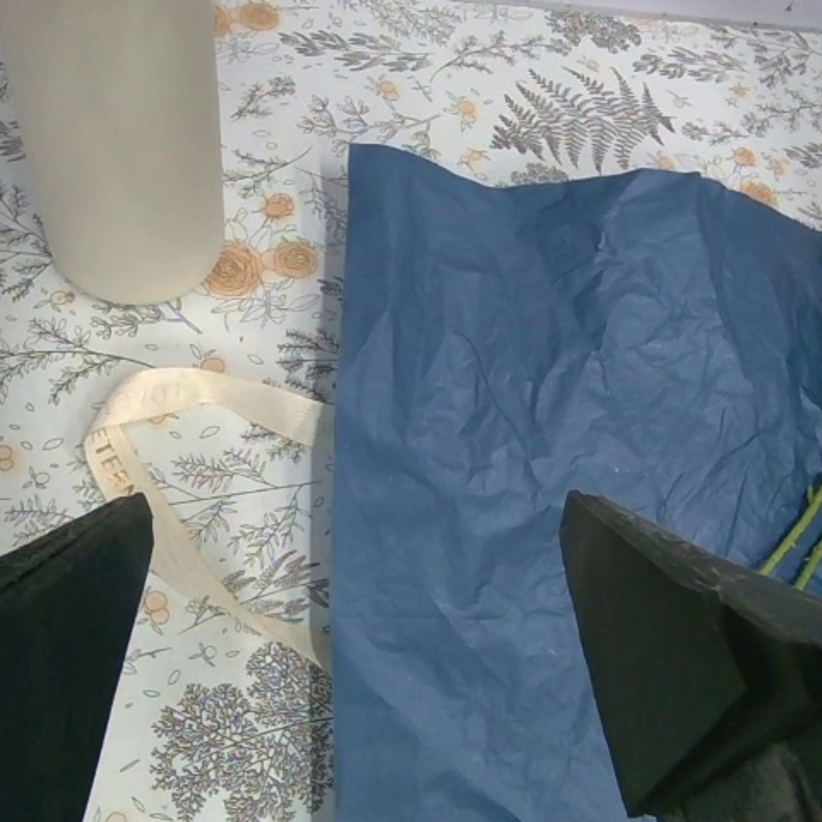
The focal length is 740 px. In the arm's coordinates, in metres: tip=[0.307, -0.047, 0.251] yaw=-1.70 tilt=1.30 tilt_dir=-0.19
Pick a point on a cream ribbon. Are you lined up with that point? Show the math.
Cream ribbon: at (156, 393)
Spot straight below the gripper: (267, 649)
Gap right in the picture ≈ -0.064 m
Gap up in the picture ≈ 0.121 m
Picture right, in the arm's axes = (cos(yaw), sin(yaw)) = (cos(-1.70), sin(-1.70)) = (-0.129, -0.992)
Picture up, in the arm's axes = (-sin(yaw), cos(yaw)) = (0.992, -0.129)
Move = gap right · picture right + gap up · picture up = -0.064 · (-0.129, -0.992) + 0.121 · (0.992, -0.129) = (0.128, 0.048) m
New position = tip + move = (0.307, -0.047) + (0.128, 0.048) = (0.435, 0.001) m
Length of the move = √(0.128² + 0.048²) = 0.137 m
Lined up (within 0.02 m)? 0.137 ≥ 0.02, so no
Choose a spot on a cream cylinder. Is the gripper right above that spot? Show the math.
Cream cylinder: at (112, 59)
Spot straight below the gripper: (267, 649)
Gap right in the picture ≈ -0.078 m
Gap up in the picture ≈ 0.183 m
Picture right, in the arm's axes = (cos(yaw), sin(yaw)) = (cos(-1.70), sin(-1.70)) = (-0.129, -0.992)
Picture up, in the arm's axes = (-sin(yaw), cos(yaw)) = (0.992, -0.129)
Move = gap right · picture right + gap up · picture up = -0.078 · (-0.129, -0.992) + 0.183 · (0.992, -0.129) = (0.192, 0.054) m
New position = tip + move = (0.307, -0.047) + (0.192, 0.054) = (0.499, 0.007) m
Length of the move = √(0.192² + 0.054²) = 0.199 m
Lined up (within 0.02 m)? 0.199 ≥ 0.02, so no
